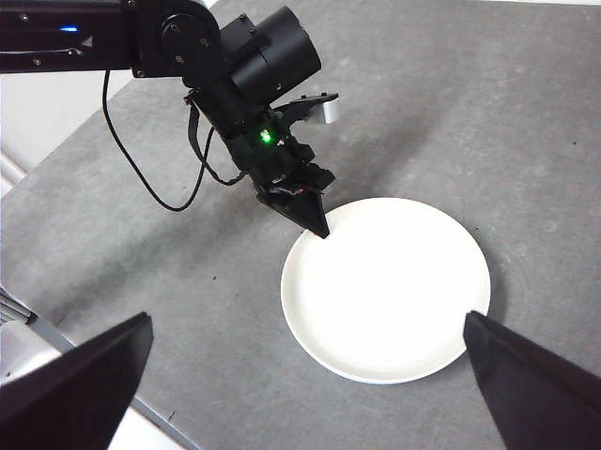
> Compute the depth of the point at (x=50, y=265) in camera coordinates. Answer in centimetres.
61.1 cm
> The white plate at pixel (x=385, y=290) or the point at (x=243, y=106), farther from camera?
the white plate at pixel (x=385, y=290)
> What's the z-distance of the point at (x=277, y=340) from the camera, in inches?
17.8 in
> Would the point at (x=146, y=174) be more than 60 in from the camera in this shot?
no
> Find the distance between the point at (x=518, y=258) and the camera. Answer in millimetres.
438 mm
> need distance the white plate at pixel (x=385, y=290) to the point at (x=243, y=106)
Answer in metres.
0.234 m
